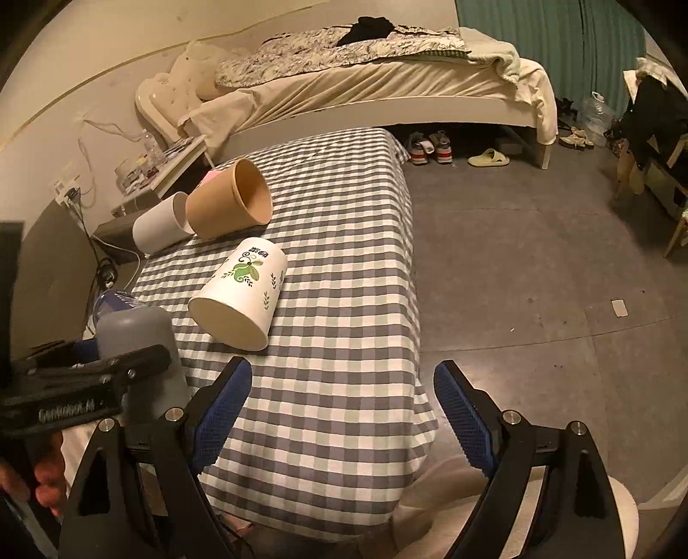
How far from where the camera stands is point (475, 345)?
667 millimetres

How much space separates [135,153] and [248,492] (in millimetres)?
1599

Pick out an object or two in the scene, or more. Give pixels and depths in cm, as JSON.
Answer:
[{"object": "bed", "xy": [366, 86], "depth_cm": 91.5}]

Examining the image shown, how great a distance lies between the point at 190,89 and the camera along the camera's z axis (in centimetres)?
110.7

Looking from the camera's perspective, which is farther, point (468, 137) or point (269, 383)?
point (468, 137)

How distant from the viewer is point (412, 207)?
1.04 m

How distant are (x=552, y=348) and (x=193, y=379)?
848 millimetres

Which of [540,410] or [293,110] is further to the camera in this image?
[293,110]

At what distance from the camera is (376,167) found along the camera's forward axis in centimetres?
33.9

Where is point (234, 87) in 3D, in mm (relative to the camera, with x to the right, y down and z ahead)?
(-620, -1139, 1085)

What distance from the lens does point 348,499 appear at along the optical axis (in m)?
0.13

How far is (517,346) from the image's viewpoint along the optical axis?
2.057 feet

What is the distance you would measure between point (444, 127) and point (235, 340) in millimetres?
1541

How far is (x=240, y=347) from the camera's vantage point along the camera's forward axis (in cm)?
21.4

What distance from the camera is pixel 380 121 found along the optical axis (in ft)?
3.38

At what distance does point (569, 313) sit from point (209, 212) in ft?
3.17

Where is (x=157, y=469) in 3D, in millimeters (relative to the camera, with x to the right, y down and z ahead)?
(-49, 47, 44)

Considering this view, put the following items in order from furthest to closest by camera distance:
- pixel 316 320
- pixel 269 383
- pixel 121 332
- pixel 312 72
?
1. pixel 312 72
2. pixel 316 320
3. pixel 269 383
4. pixel 121 332
